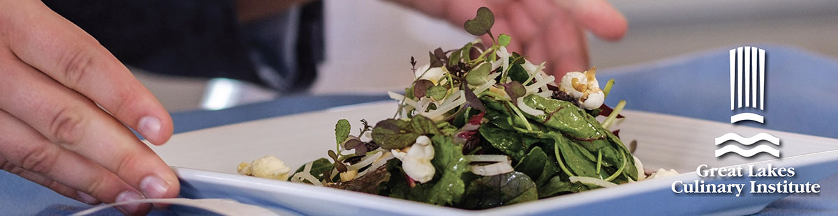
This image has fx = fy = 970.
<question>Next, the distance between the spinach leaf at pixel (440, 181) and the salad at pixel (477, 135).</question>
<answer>5.1 cm</answer>
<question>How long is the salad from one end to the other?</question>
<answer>19.8 cm</answer>
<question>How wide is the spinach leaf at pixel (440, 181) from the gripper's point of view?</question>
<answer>4.4 cm</answer>
